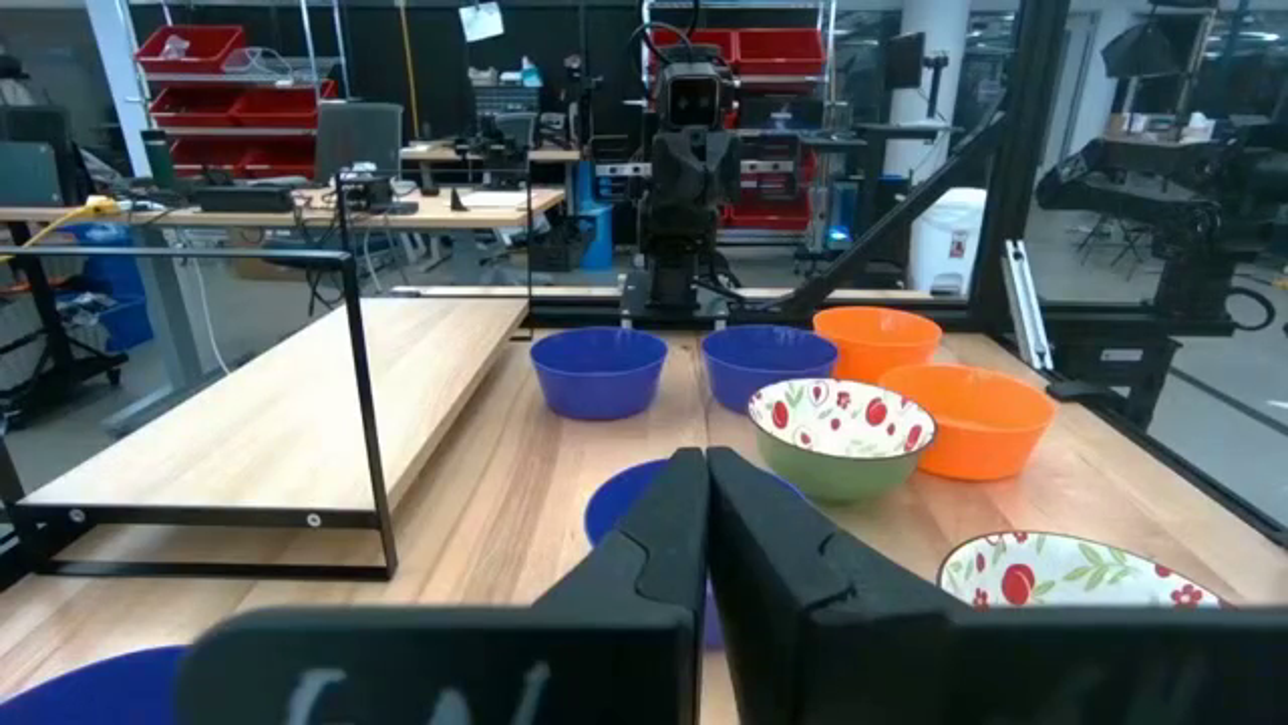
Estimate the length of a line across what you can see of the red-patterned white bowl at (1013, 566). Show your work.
True size ≈ 9.8 cm
Edge pixels: (940, 569), (1168, 569)
Size in the image = 1168 - 940 = 228 px
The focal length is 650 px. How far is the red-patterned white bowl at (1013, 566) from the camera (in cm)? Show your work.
Depth = focal length × true size / size in the image = 650 × 9.8 / 228 = 27.9 cm
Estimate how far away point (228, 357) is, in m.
2.95
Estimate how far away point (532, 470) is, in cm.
47.1
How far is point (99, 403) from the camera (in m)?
2.63
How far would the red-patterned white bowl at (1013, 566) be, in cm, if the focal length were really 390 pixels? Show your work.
Depth = focal length × true size / size in the image = 390 × 9.8 / 228 = 16.8 cm
